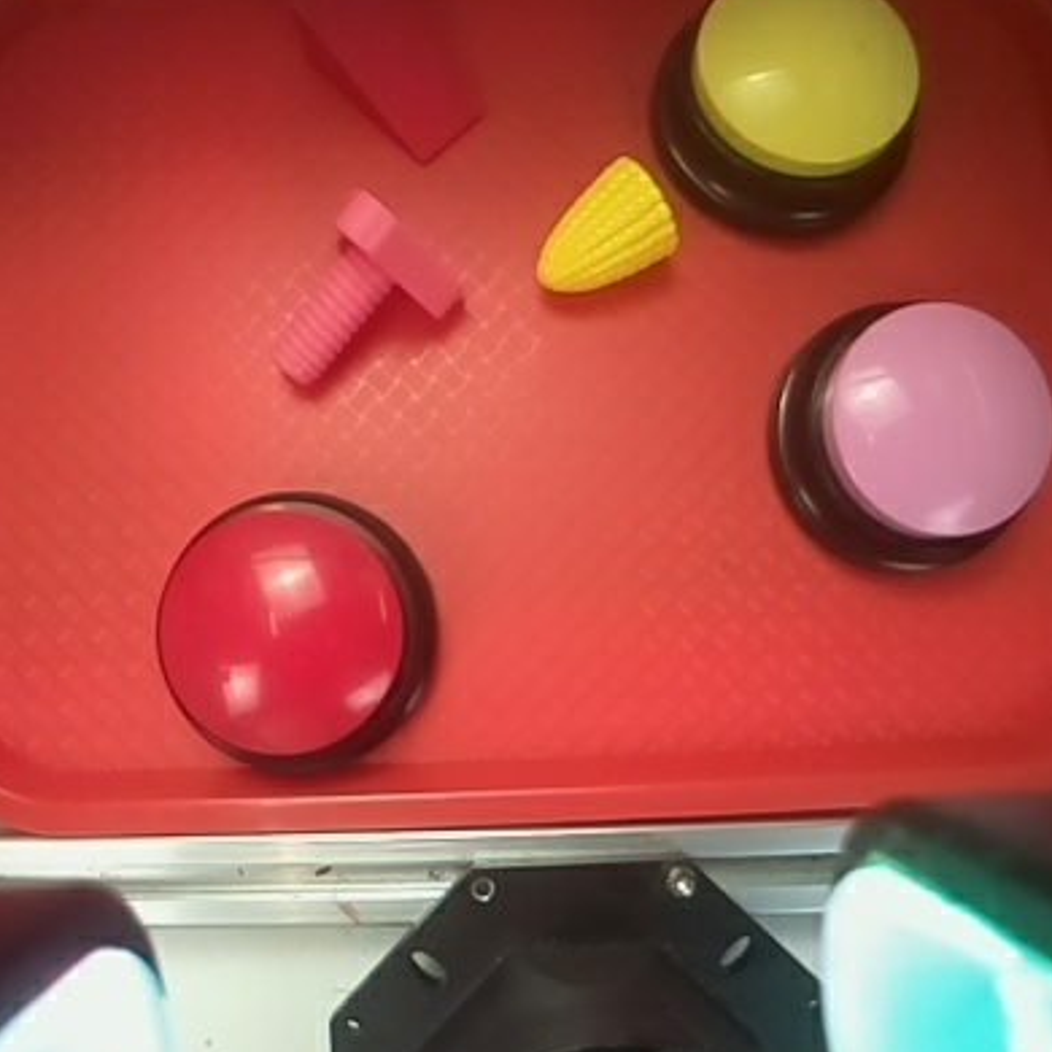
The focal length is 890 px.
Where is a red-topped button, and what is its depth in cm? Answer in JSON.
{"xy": [289, 632], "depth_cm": 25.1}
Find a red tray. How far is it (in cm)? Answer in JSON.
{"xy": [578, 616], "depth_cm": 28.9}
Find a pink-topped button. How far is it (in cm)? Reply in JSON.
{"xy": [923, 427], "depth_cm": 26.1}
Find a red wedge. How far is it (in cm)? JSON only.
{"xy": [384, 57], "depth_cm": 28.6}
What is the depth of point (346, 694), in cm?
25.8
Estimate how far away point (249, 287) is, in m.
0.29
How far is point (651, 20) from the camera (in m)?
0.30
